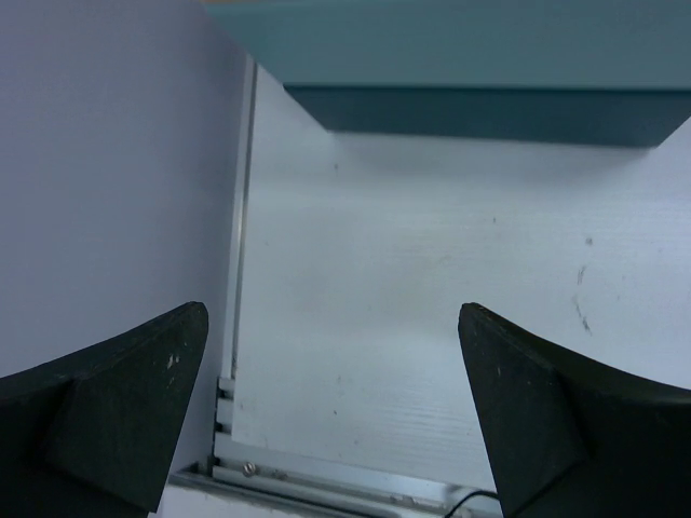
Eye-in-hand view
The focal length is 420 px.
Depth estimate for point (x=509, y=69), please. ~8.1 in
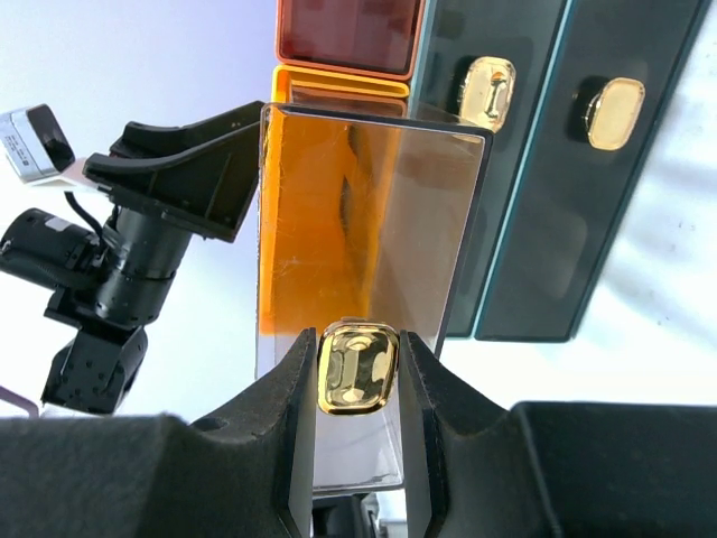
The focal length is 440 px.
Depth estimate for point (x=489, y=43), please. ~9.3 in
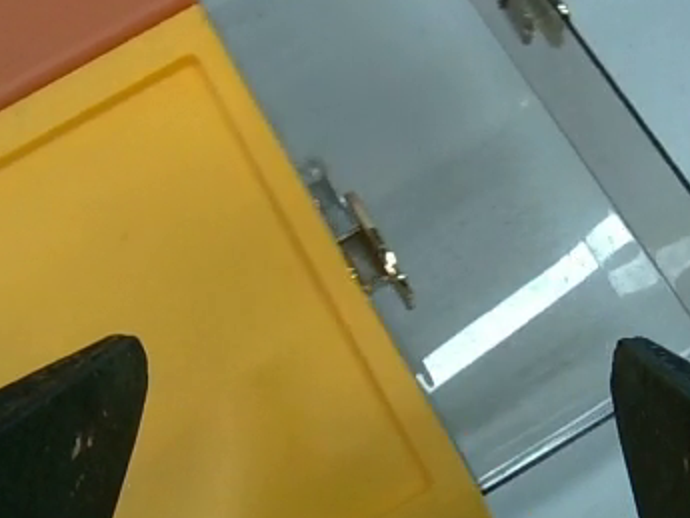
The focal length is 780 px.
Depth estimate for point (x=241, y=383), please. ~7.8 in
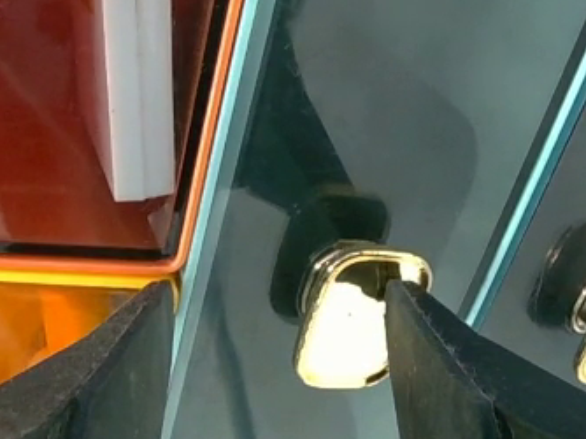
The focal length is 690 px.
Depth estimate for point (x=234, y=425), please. ~6.8 in
